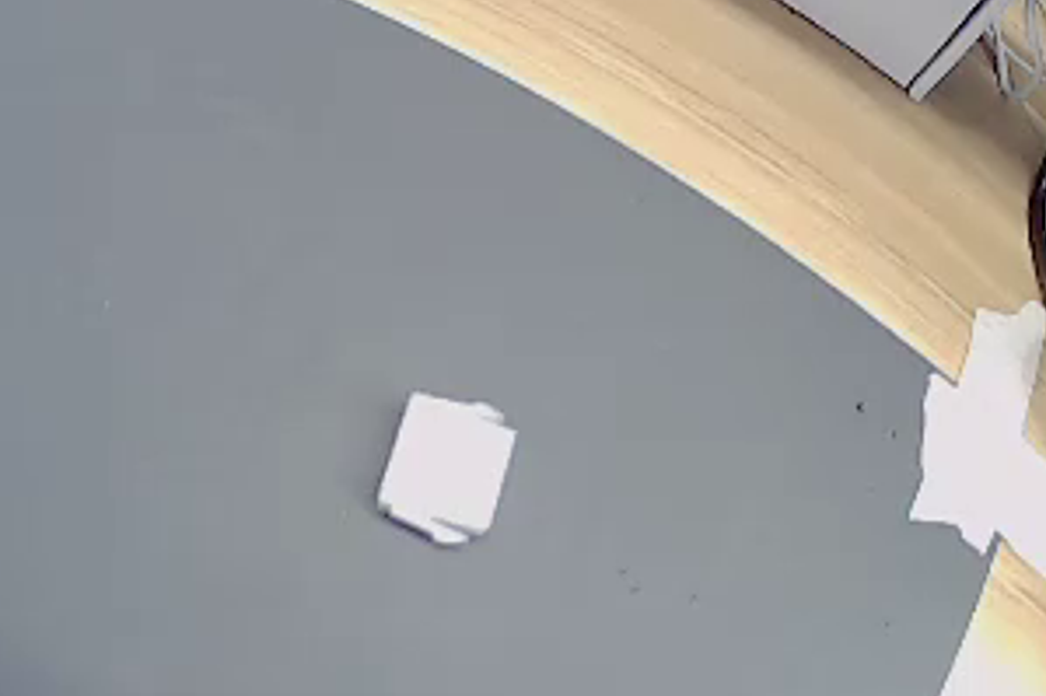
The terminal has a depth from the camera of 21.4 cm.
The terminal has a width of 2.5 cm.
